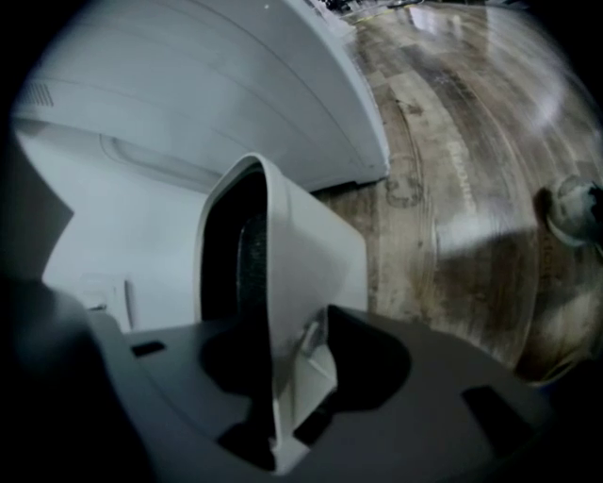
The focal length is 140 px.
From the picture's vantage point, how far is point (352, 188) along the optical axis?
10.70 inches

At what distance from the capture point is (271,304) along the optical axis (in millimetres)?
70

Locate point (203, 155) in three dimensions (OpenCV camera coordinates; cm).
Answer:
(-16.6, -13.8, 18.7)

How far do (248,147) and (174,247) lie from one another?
211 millimetres

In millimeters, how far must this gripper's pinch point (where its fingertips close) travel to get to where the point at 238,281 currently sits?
132

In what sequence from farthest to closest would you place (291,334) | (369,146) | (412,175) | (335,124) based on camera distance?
(412,175)
(369,146)
(335,124)
(291,334)

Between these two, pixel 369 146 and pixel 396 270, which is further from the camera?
pixel 396 270

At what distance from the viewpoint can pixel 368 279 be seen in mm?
232

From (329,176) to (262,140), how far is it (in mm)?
133

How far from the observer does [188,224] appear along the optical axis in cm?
22.1

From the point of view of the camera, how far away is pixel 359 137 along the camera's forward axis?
0.483 feet

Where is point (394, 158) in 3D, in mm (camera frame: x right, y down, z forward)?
(170, -149, 220)

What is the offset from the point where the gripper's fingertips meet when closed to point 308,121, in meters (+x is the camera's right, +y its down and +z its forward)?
(0.012, -0.184, 0.026)

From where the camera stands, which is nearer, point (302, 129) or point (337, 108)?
point (337, 108)

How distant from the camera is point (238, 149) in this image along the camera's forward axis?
7.16 inches

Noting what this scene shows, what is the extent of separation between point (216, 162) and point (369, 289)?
34.8cm

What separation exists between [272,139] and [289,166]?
64mm

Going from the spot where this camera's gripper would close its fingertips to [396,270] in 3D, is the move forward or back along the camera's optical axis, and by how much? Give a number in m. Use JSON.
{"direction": "forward", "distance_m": 0.098}

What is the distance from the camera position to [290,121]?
13.4 cm

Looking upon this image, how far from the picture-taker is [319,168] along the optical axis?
0.734 ft

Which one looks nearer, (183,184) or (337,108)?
(337,108)

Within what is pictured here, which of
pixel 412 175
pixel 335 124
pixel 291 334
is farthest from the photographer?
pixel 412 175

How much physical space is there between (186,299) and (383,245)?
0.369m

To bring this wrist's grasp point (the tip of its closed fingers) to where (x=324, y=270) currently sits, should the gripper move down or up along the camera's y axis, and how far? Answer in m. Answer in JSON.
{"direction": "up", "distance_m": 0.029}

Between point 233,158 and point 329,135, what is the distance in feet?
0.508

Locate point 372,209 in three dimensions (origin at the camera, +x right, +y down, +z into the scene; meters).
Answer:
(0.126, -0.052, 0.242)

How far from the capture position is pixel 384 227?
225 mm
